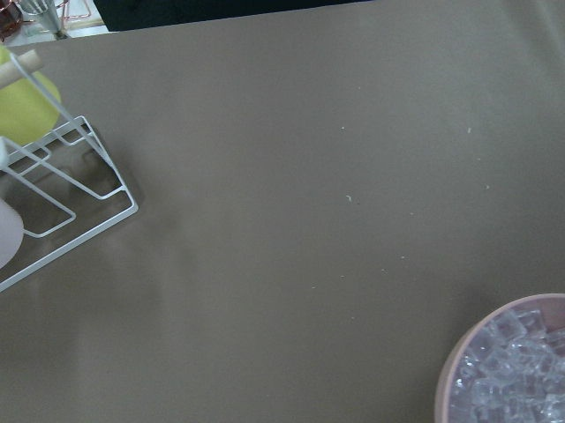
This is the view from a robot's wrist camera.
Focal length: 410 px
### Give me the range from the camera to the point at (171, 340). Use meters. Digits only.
0.402

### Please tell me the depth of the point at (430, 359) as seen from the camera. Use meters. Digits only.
0.400

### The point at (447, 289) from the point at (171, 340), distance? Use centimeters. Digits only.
28.2

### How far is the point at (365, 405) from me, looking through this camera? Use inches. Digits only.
15.2

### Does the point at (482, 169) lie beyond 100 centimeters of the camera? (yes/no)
No

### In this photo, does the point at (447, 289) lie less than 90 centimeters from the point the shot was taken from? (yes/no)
Yes

